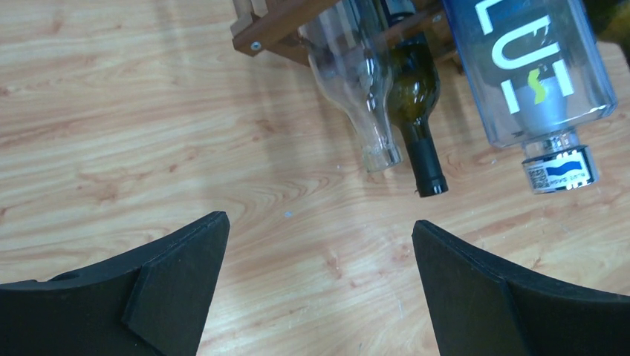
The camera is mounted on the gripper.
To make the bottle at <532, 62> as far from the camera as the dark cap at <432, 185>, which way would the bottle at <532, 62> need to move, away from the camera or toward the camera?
away from the camera
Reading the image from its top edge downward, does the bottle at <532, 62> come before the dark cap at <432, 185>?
yes
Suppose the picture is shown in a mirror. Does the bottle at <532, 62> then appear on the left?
yes
